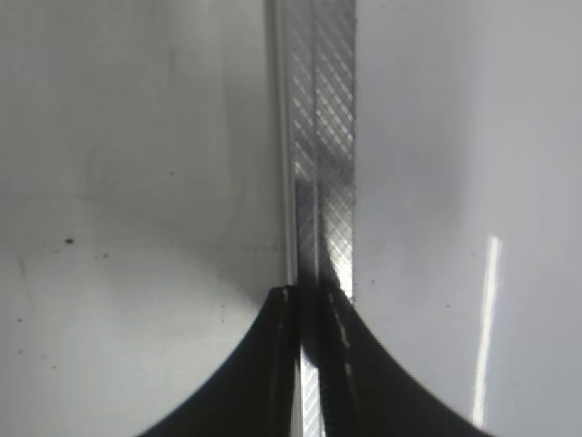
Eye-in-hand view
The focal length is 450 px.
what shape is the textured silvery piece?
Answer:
It's a long, straight, narrow strip.
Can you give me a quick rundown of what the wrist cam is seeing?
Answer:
It's a blurry close-up of a pale grey surface with dark specks on the left and a smoother grey area on the right. A shiny textured strip runs top to bottom near the middle, with a slim dark object lying along it. Dark gripper fingers come in from the bottom edge.
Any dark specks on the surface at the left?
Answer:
Yes, a few.
I need to know which is nearer the camera, the frame strip located at column 322, row 137 or the point at column 359, row 415.
Answer:
The point at column 359, row 415.
How much distance separates the camera from the point at column 512, row 361?
Answer:
Approximately 5.6 inches.
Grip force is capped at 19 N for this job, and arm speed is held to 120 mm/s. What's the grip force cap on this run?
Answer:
19 N
In this picture, how far from the camera is the point at column 43, row 15?
Answer:
Approximately 3.8 inches.
